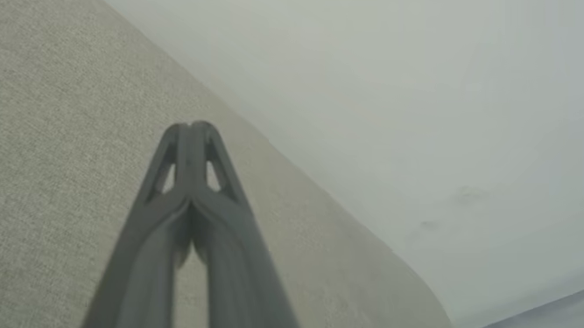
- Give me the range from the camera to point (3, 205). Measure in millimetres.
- ~177 mm
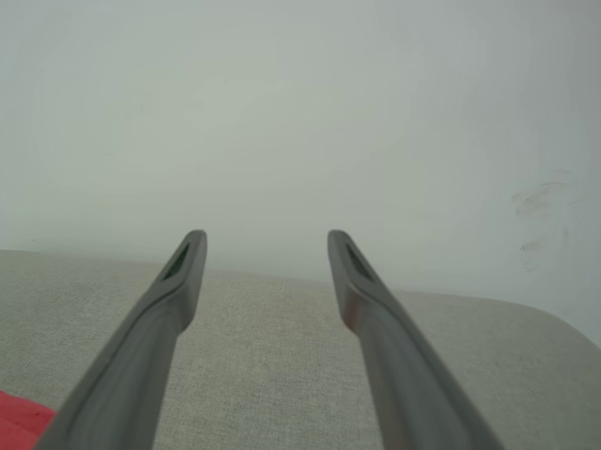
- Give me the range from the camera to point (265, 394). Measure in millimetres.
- ~289 mm
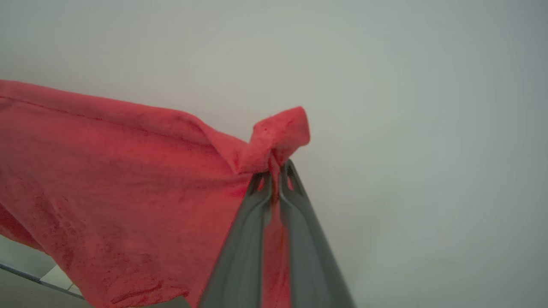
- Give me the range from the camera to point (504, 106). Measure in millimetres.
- ~178 mm
